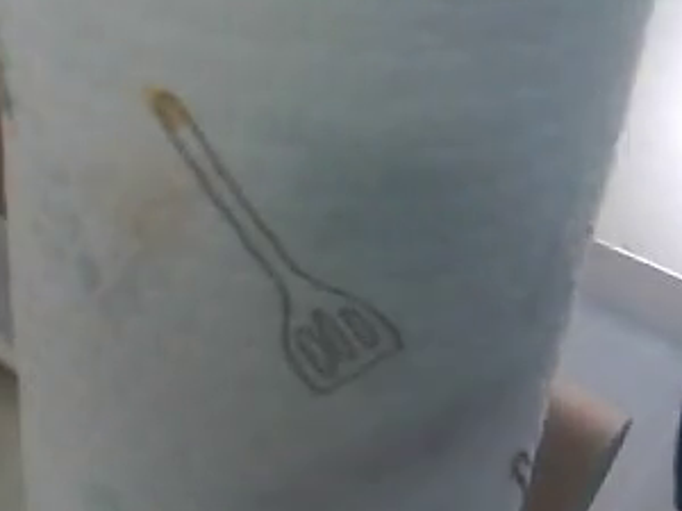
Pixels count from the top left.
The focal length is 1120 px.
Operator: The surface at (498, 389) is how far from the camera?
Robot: 13.9 cm
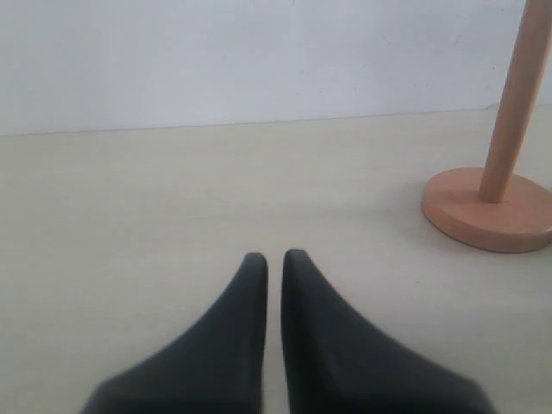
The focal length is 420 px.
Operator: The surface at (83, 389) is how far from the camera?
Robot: 29.9 cm
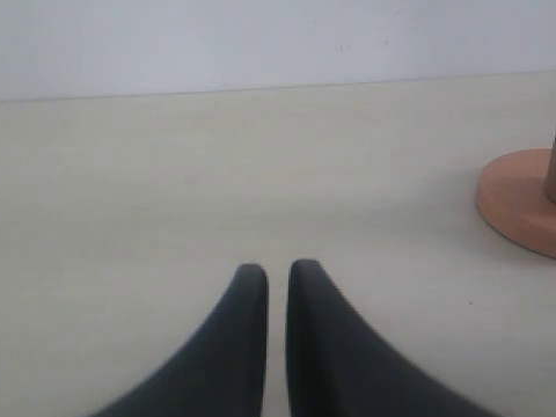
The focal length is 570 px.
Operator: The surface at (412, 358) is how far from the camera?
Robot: 33.9 cm
